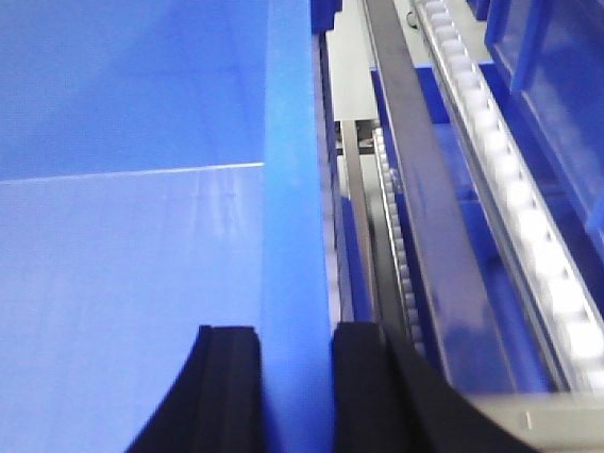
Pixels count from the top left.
[INFO] range to pixel (152, 107): 29 cm
[INFO] lens-to-pixel (144, 400) distance: 26 cm
[INFO] viewer distance to pixel (295, 164): 15 cm
